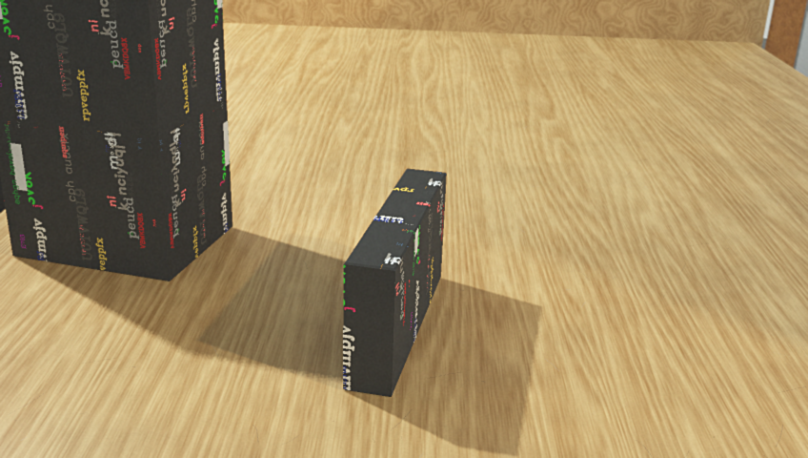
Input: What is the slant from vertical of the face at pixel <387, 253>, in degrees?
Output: 90
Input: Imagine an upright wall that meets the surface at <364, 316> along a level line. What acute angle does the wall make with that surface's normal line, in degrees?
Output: 90
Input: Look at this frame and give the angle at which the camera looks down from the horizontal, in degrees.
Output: 24
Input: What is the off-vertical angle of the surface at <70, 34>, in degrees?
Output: 0
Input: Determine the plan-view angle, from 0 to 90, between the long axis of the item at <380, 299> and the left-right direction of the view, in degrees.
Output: 78
